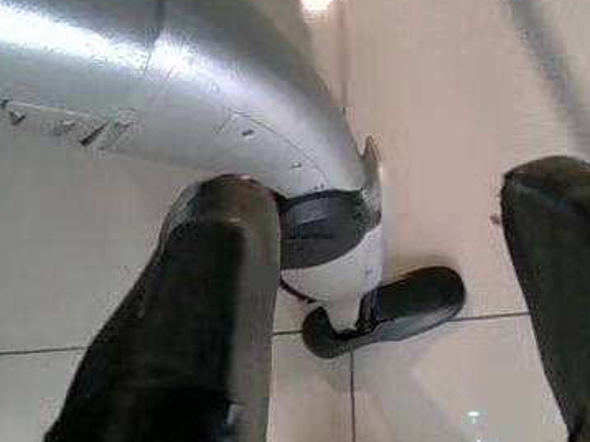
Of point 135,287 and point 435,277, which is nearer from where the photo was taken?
point 135,287

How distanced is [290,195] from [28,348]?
0.64 m

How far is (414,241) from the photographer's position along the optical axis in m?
0.80

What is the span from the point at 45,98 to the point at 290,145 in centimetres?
12.0

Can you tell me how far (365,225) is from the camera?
0.43 metres

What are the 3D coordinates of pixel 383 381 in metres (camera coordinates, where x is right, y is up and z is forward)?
(0.103, -0.186, 0.758)

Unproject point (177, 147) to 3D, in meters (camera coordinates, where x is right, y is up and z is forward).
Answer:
(-0.054, 0.034, 0.312)

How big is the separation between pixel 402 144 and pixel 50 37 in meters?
0.65

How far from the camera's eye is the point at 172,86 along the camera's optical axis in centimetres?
28.1

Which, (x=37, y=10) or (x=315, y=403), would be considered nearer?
(x=37, y=10)

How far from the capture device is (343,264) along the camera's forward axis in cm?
46.5

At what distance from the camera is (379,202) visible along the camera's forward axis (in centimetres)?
44.7

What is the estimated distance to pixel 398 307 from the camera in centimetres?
70.4

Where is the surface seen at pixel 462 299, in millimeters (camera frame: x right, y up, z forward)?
(184, -86, 714)

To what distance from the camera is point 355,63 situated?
3.031ft

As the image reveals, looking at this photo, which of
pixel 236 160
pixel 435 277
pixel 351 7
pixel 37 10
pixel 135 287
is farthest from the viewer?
pixel 351 7

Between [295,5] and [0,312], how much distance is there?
59.9cm

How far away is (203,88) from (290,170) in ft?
0.27

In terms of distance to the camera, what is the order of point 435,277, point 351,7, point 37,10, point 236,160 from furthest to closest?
1. point 351,7
2. point 435,277
3. point 236,160
4. point 37,10

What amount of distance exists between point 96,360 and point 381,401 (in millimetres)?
713

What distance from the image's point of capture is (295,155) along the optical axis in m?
0.35

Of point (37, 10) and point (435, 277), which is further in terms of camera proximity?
point (435, 277)

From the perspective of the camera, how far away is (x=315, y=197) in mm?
390
